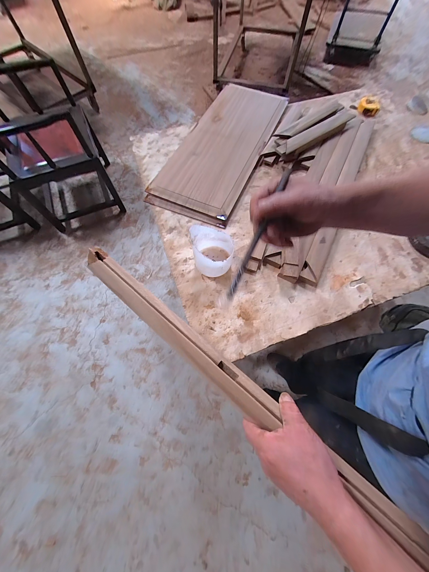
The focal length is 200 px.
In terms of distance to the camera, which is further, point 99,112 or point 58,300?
point 99,112

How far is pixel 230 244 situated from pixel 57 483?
4.424ft

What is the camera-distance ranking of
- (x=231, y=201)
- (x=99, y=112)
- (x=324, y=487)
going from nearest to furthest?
(x=324, y=487), (x=231, y=201), (x=99, y=112)

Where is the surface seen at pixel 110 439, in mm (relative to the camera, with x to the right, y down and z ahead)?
(-511, 752, 1005)

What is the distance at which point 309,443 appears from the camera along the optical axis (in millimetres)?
246

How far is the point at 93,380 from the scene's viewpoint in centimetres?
109.4

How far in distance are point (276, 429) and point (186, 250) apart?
434 millimetres

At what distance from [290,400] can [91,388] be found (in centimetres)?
115.0

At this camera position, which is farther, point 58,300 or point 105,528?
point 58,300

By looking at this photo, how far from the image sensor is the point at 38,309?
1233 millimetres

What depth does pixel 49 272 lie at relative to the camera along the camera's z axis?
4.330 feet

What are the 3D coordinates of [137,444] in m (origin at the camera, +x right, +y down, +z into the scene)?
(-0.377, 0.774, 0.998)

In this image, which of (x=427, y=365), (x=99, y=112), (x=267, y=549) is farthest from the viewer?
(x=99, y=112)

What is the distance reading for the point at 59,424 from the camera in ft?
3.38

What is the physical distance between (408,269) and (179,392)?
108.4 centimetres

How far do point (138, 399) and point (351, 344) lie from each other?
103.7cm

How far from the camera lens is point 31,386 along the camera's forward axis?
1.07 meters

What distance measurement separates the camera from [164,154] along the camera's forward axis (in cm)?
69.7

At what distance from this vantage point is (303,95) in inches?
78.93

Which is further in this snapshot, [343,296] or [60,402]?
[60,402]

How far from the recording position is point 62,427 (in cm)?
102.9

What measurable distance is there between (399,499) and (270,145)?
35.33 inches

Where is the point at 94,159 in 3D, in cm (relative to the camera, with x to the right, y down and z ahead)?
(-64.1, -67.5, 109.8)
